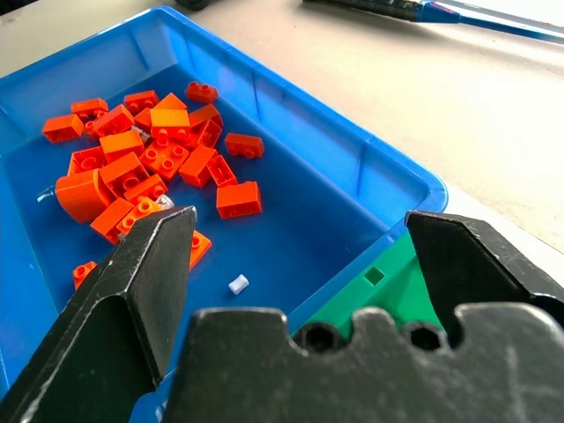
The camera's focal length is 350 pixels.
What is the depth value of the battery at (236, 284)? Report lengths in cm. 21.0 cm
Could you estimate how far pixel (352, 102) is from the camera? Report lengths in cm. 30.4 cm
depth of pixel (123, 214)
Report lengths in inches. 9.8 in
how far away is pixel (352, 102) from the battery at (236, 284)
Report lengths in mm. 190 mm
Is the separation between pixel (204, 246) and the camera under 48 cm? yep
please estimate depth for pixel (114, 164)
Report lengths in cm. 26.1 cm
